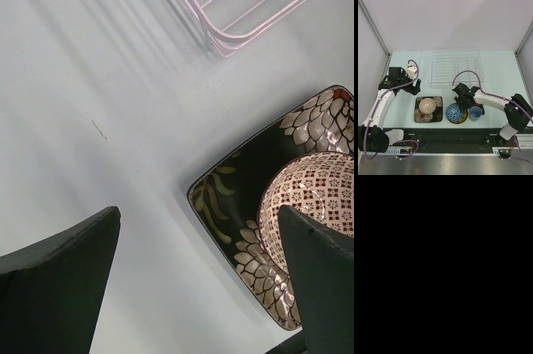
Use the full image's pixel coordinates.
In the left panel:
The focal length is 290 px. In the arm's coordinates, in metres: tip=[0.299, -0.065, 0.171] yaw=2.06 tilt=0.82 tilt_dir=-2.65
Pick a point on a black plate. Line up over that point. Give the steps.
Black plate: pixel (221, 200)
Going straight down, the gripper lands at: (200, 188)
Error right in the image ≈ 0.021 m
Error up in the image ≈ -0.014 m
Image right, in the arm's axes = (cos(yaw), sin(yaw)) = (cos(2.06), sin(2.06)) = (-0.470, 0.883)
Image up, in the arm's axes = (-sin(yaw), cos(yaw)) = (-0.883, -0.470)
Move = error right × image right + error up × image up = 0.021 × (-0.470, 0.883) + (-0.014) × (-0.883, -0.470) = (0.002, 0.025) m
Target = tip + move = (0.299, -0.065) + (0.002, 0.025) = (0.301, -0.040) m
Length of the move = √(0.002² + 0.025²) = 0.025 m
Lined up to begin with (within 0.02 m)? 0.025 ≥ 0.02, so no
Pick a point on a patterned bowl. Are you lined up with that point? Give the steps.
Patterned bowl: pixel (328, 195)
Going straight down, the gripper lands at: (200, 188)
Error right in the image ≈ 0.126 m
Error up in the image ≈ -0.007 m
Image right, in the arm's axes = (cos(yaw), sin(yaw)) = (cos(2.06), sin(2.06)) = (-0.470, 0.883)
Image up, in the arm's axes = (-sin(yaw), cos(yaw)) = (-0.883, -0.470)
Move = error right × image right + error up × image up = 0.126 × (-0.470, 0.883) + (-0.007) × (-0.883, -0.470) = (-0.053, 0.115) m
Target = tip + move = (0.299, -0.065) + (-0.053, 0.115) = (0.246, 0.050) m
Length of the move = √((-0.053)² + 0.115²) = 0.127 m
Lined up (within 0.02 m)? 0.127 ≥ 0.02, so no
